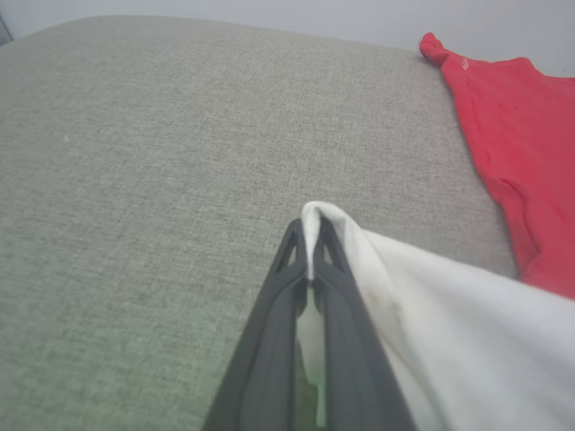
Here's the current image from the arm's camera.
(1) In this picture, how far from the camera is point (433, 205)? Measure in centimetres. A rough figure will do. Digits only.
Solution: 14
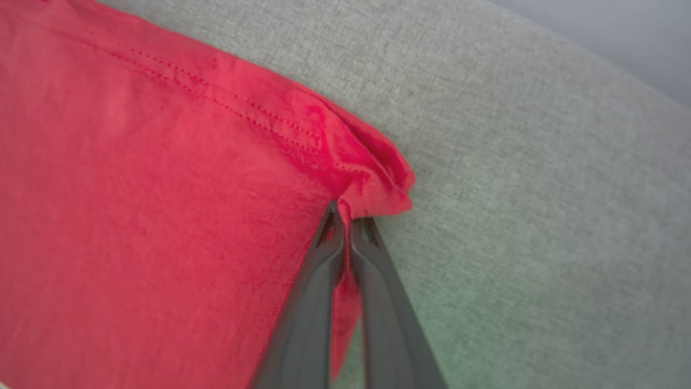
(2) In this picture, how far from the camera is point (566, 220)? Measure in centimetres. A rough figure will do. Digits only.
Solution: 9
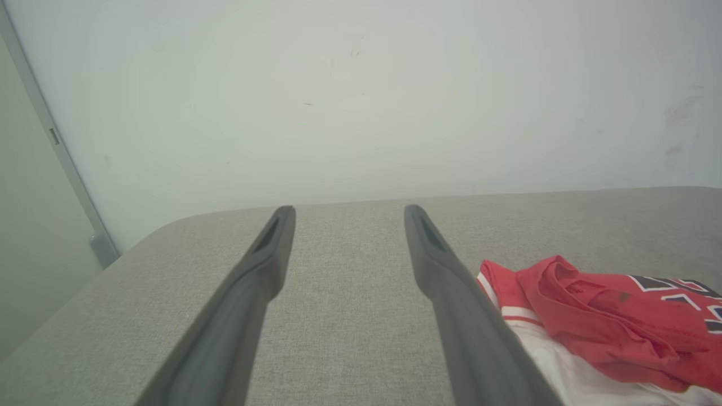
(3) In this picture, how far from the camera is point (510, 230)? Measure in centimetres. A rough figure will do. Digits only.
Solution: 37
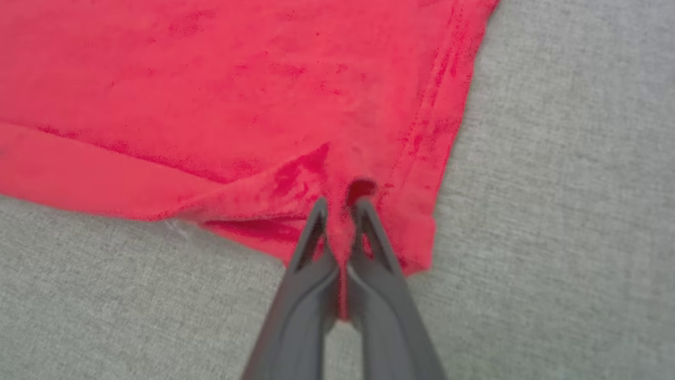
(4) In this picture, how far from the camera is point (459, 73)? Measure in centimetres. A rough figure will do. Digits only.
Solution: 17
